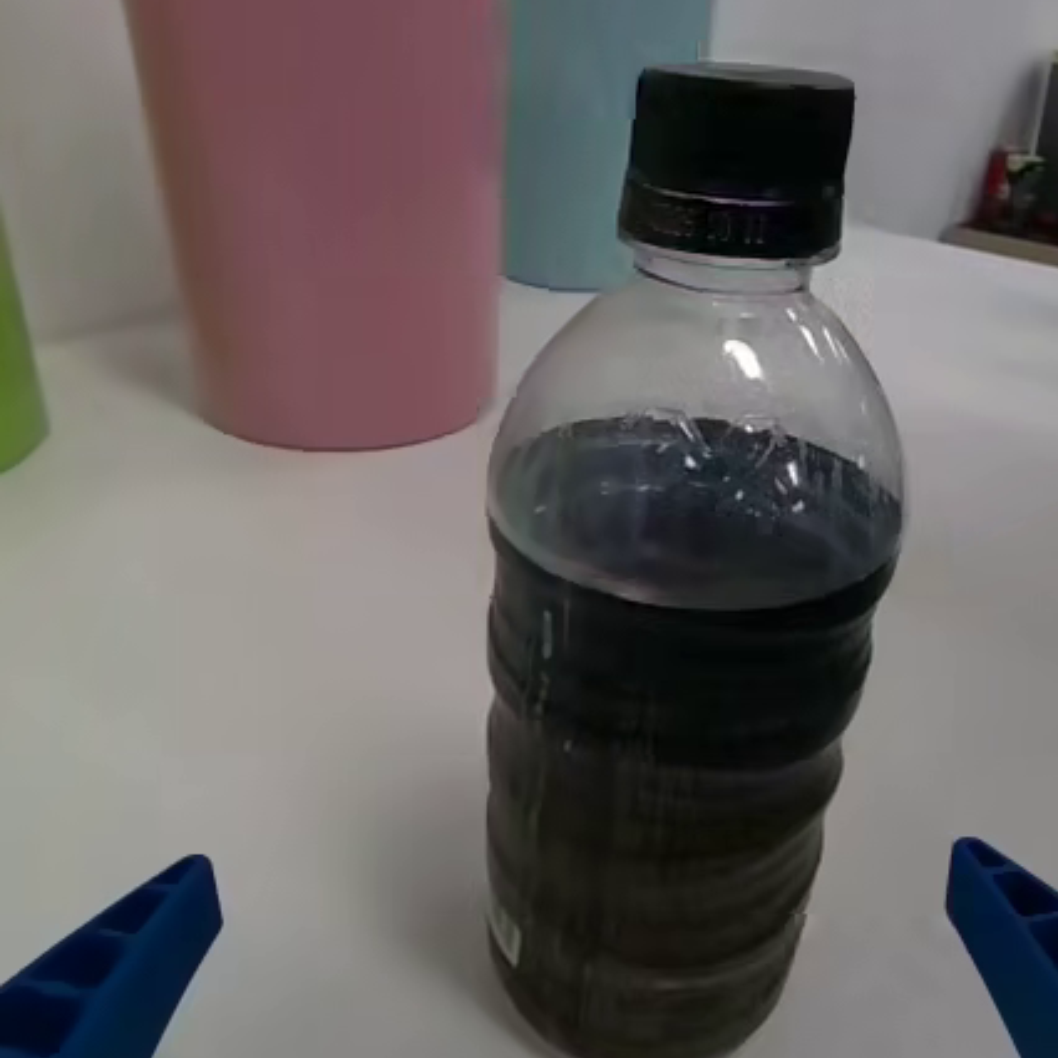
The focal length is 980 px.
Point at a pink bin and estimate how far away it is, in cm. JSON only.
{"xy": [314, 135], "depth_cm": 38.3}
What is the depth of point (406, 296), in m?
0.431
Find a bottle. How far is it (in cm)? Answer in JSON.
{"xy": [691, 599], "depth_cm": 13.9}
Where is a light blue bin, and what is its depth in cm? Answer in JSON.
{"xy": [604, 90], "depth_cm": 61.7}
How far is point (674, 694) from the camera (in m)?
0.148
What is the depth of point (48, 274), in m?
0.549
